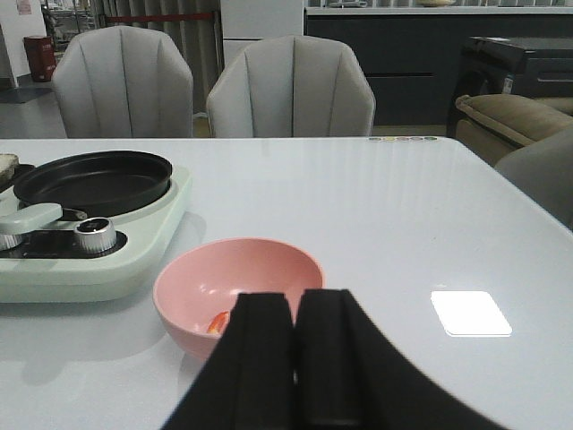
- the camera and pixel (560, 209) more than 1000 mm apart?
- No
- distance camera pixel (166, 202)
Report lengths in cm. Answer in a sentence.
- From the viewpoint of this photo, pixel (166, 202) is 47.5 cm away.
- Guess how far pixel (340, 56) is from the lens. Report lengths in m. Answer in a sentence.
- In this image, the depth of pixel (340, 56) is roughly 1.270 m.
